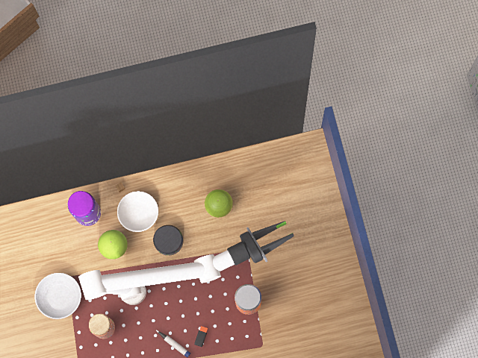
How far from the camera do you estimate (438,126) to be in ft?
14.784

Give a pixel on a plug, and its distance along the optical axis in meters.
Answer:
(201, 336), 3.412 meters

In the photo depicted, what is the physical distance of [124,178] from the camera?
11.571ft

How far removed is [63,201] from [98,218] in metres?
0.121

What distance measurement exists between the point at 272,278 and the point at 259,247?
224mm

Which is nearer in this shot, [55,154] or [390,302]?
[55,154]

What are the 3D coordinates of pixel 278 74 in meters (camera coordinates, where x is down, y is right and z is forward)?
(-0.312, 0.120, 3.630)

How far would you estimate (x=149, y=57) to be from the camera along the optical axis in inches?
180.43

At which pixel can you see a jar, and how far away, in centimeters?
(101,326), 332.3 centimeters

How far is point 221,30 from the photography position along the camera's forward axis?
4600mm

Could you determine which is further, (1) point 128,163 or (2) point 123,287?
(1) point 128,163

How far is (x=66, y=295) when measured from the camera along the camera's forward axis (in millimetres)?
3453

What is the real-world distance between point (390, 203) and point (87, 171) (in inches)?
43.99

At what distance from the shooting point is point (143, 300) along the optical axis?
135.47 inches

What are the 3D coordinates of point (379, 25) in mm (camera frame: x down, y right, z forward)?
(-581, 530, 4594)

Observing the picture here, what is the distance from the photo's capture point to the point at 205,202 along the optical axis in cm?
345.1

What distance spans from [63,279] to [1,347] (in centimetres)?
25.9

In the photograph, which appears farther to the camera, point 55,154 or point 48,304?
point 55,154

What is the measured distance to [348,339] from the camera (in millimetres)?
3417
